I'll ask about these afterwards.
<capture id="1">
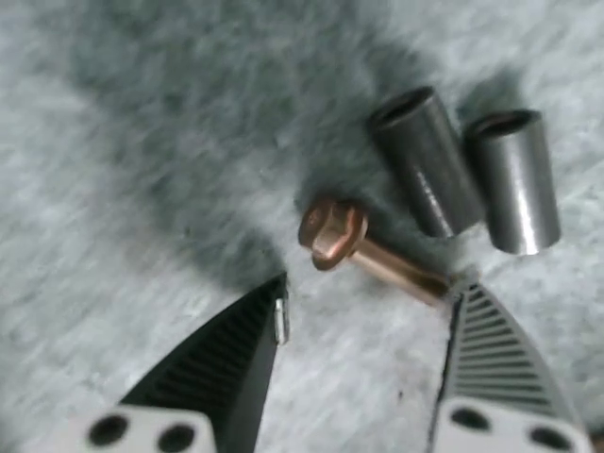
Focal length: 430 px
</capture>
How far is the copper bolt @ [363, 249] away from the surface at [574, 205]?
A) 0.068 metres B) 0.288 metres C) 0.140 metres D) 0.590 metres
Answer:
A
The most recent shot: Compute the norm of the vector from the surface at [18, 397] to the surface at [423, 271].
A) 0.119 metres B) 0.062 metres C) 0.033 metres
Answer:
A
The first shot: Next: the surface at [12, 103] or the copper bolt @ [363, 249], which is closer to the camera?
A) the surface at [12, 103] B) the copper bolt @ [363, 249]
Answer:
A
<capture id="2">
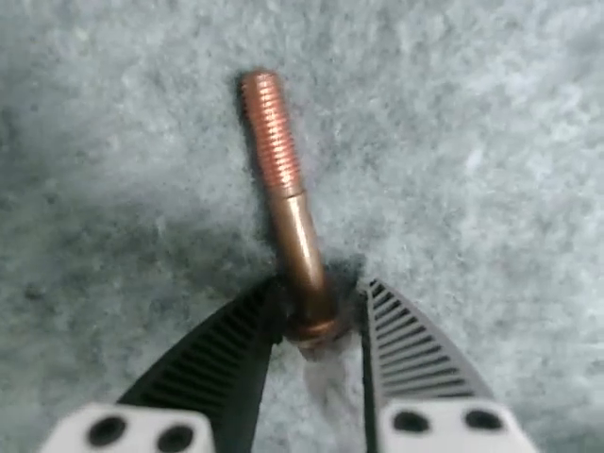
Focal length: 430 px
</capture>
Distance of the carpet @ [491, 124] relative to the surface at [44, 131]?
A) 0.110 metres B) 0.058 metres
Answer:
A
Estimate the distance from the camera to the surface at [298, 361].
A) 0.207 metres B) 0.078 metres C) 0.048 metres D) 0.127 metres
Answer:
D
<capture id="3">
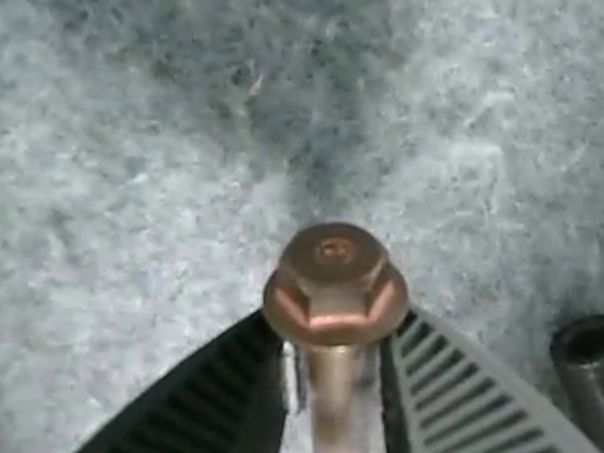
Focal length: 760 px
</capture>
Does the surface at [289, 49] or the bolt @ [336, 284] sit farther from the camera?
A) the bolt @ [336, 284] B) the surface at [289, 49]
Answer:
B
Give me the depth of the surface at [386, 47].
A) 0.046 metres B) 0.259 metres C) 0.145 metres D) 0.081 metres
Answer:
C
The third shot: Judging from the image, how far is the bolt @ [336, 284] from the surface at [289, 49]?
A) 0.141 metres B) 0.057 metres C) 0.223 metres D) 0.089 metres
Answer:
B
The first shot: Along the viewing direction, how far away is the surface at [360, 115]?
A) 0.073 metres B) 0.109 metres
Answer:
B
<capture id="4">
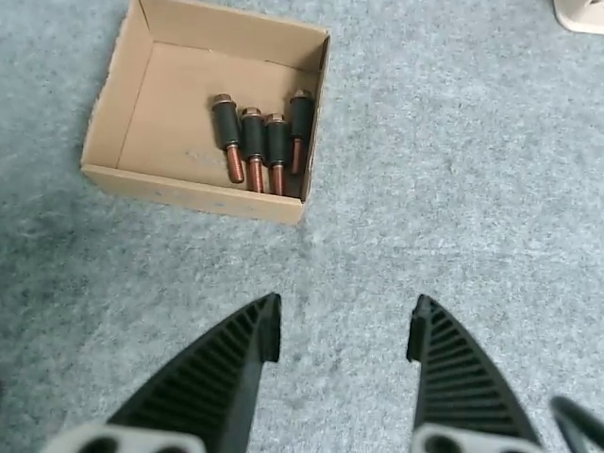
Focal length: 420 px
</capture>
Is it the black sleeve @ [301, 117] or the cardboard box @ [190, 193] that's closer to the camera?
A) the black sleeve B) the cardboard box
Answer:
B
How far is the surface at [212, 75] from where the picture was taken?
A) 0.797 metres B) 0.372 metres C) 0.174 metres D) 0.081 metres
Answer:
B
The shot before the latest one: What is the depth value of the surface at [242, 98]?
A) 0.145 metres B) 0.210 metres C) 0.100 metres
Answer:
A
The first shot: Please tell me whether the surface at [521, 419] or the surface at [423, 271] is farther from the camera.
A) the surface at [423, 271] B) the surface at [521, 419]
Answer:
A
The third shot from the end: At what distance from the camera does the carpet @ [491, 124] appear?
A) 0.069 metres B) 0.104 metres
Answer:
B
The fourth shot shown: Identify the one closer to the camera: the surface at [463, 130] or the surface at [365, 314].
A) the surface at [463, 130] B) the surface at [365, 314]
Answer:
B
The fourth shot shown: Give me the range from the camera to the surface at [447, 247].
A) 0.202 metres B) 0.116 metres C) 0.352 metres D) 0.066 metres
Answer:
C
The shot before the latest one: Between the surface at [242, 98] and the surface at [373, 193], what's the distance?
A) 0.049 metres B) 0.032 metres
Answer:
B
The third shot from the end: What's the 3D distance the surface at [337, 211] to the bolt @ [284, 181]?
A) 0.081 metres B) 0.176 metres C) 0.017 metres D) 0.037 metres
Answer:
C
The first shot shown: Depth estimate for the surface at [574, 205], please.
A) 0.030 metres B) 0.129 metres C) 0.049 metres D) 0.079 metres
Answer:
B
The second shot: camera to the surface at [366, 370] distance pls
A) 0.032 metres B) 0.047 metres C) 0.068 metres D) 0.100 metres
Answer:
D
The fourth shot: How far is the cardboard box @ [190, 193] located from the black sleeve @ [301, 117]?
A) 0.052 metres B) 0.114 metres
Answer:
B
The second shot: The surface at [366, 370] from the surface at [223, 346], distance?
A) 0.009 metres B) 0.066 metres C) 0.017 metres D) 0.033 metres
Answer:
D
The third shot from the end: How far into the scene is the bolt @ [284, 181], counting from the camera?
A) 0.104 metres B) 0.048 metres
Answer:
A
